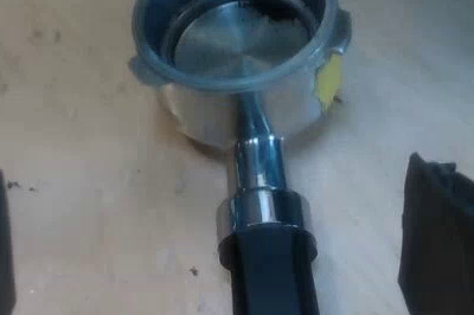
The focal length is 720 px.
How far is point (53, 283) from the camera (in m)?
0.204
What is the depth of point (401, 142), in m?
0.229
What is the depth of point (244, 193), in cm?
19.5
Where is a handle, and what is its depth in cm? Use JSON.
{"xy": [267, 257], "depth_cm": 18.4}
